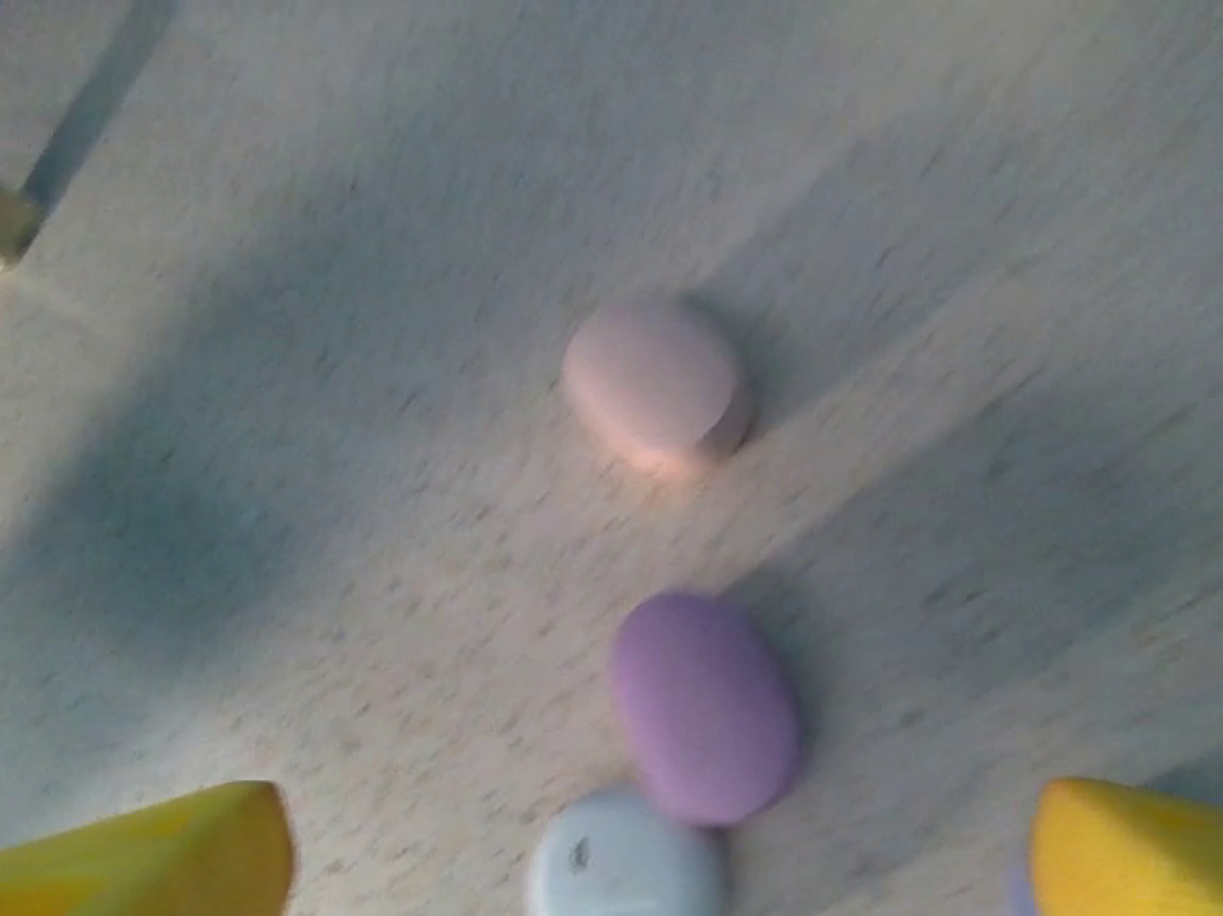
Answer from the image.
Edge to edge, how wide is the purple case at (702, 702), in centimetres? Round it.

4 centimetres

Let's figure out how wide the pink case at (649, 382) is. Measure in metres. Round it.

0.06 metres

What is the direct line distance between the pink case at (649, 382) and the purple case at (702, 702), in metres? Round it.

0.09 metres

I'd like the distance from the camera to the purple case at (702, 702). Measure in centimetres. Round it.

20 centimetres

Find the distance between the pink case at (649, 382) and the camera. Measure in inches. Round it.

9 inches

